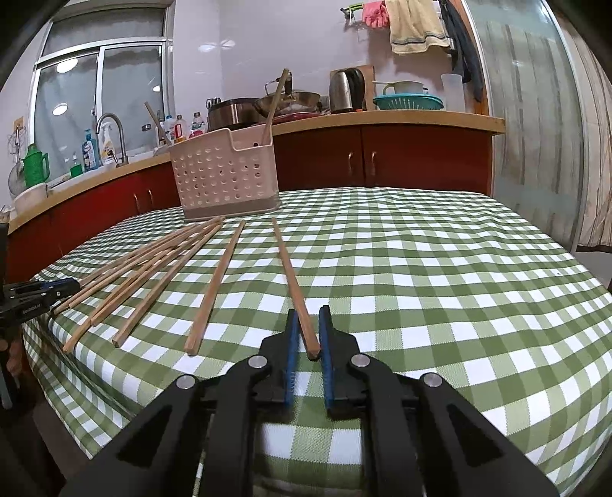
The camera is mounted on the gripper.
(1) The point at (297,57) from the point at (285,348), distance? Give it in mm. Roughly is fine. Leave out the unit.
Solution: 1587
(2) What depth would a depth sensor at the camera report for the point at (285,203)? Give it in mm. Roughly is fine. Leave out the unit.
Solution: 407
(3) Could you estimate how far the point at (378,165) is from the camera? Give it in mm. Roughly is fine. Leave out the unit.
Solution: 616
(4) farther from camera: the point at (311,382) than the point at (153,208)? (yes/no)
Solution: No.
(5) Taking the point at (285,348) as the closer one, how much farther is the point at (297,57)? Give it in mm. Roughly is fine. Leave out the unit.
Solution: 955
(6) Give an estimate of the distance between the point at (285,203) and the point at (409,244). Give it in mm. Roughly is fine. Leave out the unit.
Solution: 254
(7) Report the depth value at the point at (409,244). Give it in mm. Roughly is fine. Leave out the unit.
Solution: 209
